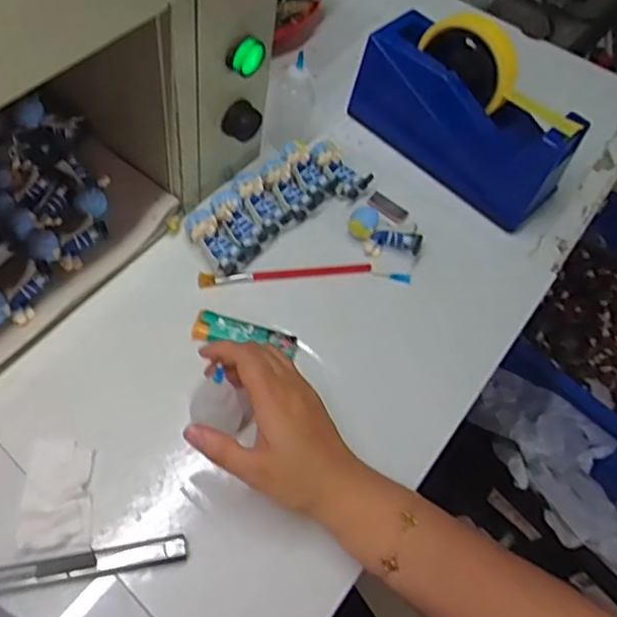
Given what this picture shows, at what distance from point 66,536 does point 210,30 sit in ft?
1.107

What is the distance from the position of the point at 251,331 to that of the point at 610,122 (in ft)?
1.494

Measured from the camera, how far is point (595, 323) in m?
1.035

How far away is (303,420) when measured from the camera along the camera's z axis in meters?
0.379

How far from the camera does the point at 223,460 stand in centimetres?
36.1

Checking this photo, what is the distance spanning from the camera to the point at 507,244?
1.816 ft

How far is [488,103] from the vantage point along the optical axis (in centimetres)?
51.6

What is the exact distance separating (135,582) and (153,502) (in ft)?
0.153

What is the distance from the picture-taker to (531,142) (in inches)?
19.48

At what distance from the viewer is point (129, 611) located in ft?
1.207

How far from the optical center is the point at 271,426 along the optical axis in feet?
1.224

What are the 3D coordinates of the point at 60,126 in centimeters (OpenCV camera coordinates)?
(-21.4, -15.7, 47.5)

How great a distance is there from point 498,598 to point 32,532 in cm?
27.6

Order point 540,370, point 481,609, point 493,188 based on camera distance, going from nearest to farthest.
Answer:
point 481,609, point 493,188, point 540,370

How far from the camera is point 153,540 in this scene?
0.387m

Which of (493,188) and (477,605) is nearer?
(477,605)

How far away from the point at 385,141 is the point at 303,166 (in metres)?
0.115

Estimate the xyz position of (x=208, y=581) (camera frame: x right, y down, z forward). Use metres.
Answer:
(-0.064, 0.167, 0.382)

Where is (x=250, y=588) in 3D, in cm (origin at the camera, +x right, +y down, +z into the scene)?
(-3.8, 17.0, 38.3)

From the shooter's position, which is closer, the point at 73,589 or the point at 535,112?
the point at 73,589

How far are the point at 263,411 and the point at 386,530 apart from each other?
9.8 centimetres

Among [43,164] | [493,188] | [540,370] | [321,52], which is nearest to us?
[43,164]

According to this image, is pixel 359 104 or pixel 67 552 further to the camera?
pixel 359 104
